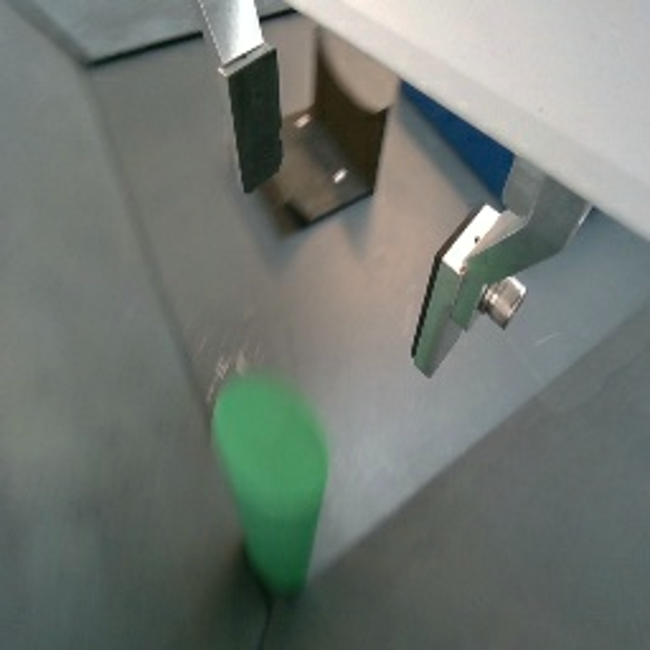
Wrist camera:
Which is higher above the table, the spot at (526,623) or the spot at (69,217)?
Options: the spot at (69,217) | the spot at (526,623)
the spot at (526,623)
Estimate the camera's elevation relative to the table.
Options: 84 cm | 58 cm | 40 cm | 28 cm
28 cm
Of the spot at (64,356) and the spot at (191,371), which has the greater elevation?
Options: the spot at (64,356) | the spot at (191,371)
the spot at (64,356)
